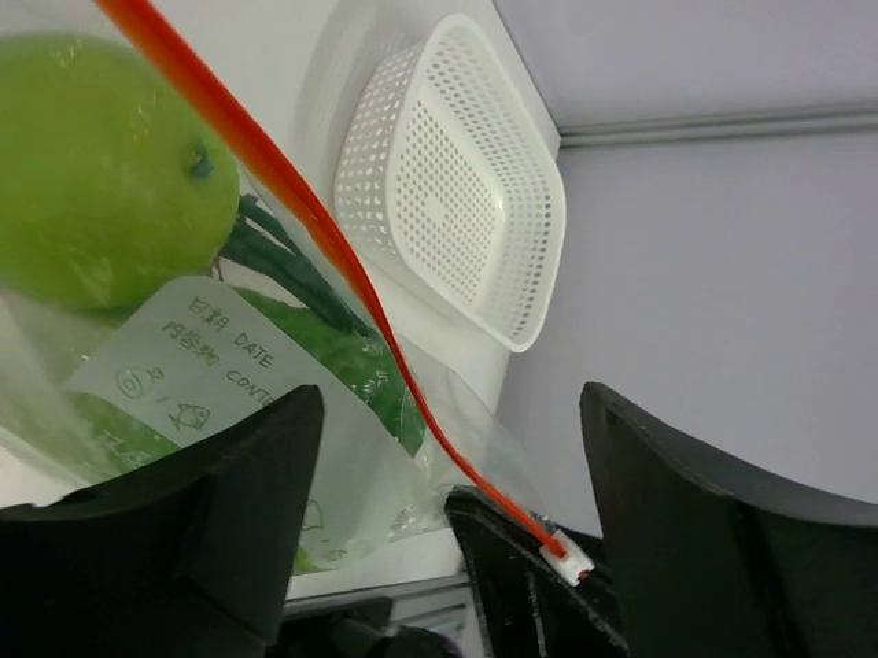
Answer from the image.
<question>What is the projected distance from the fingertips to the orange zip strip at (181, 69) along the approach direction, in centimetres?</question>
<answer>Approximately 4.2 cm.</answer>
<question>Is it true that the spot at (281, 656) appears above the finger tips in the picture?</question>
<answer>No.</answer>
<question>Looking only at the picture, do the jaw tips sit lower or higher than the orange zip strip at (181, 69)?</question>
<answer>Lower.</answer>
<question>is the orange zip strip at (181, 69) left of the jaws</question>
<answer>yes</answer>
